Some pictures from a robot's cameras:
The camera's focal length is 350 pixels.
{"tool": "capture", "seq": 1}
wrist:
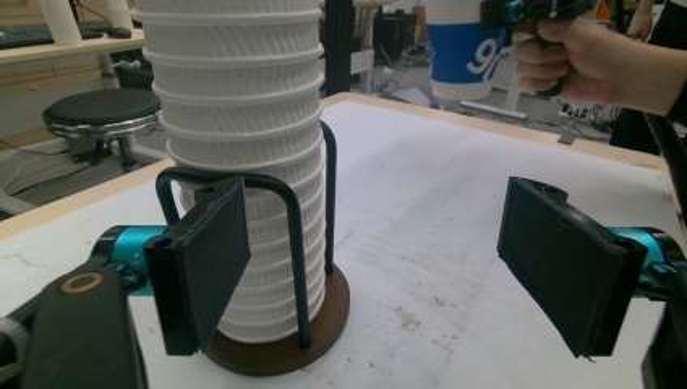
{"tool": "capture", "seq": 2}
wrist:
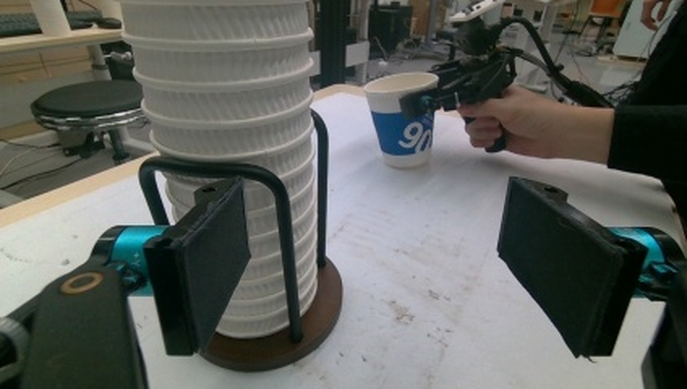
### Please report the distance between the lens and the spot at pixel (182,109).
Roughly 5.4in

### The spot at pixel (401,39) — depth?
Roughly 166.0in

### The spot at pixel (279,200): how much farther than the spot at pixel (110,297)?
Roughly 3.8in

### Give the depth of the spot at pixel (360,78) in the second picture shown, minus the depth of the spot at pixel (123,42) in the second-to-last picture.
68.9in

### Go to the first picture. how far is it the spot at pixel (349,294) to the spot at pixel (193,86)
Roughly 6.8in

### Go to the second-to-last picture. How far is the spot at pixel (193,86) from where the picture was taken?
Roughly 5.4in

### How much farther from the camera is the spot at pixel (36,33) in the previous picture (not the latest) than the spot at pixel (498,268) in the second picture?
38.6in

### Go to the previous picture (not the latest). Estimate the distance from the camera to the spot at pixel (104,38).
Roughly 52.2in

